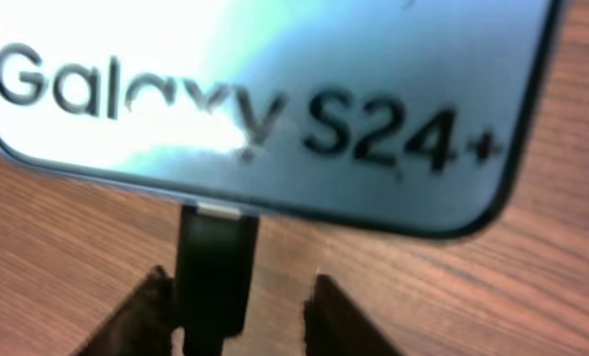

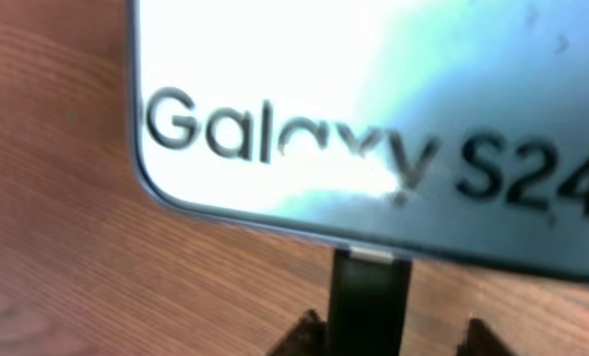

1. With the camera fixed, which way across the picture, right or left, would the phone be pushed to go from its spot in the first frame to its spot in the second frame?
right
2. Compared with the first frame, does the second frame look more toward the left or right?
left
